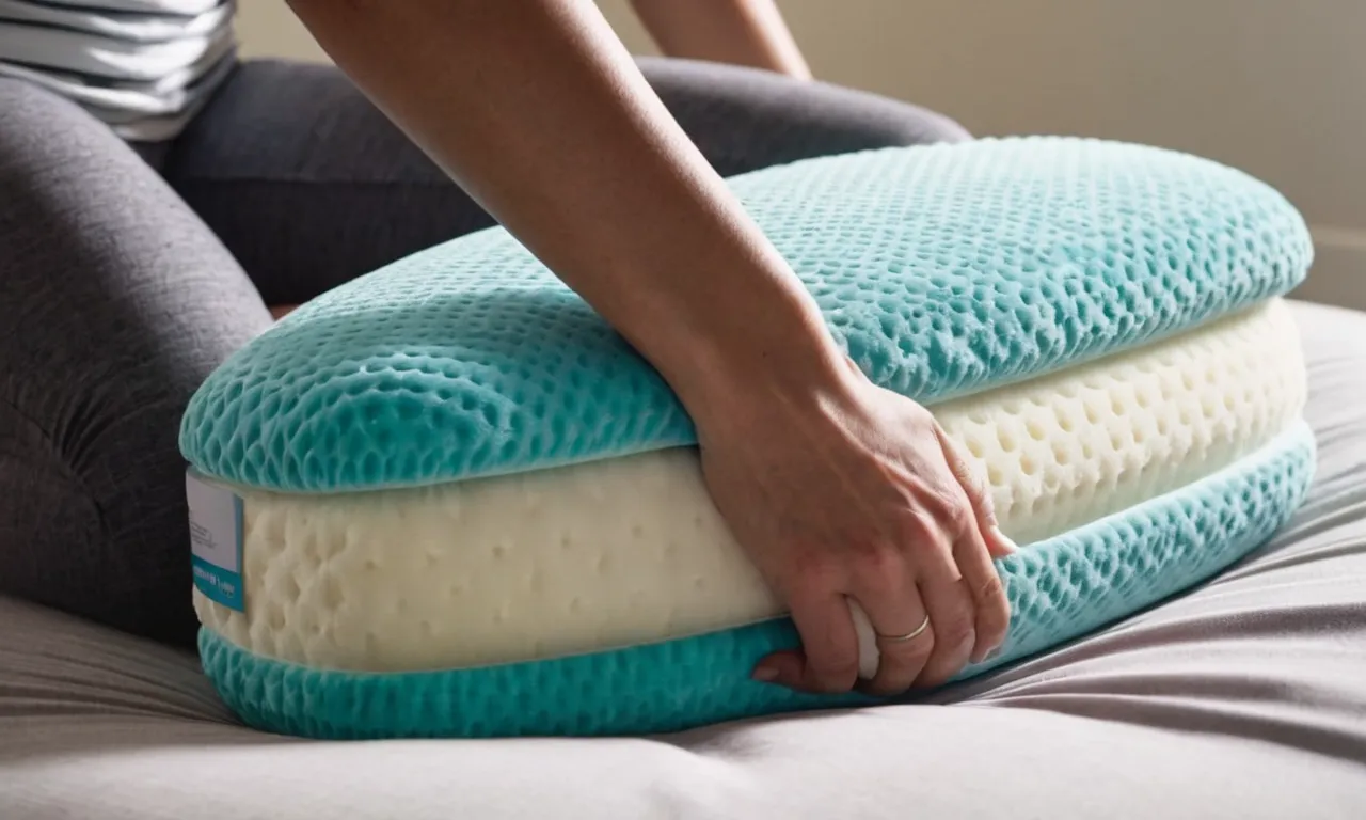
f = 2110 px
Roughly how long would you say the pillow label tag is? approx. 6.3 cm
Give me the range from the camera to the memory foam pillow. approx. 89.6 cm
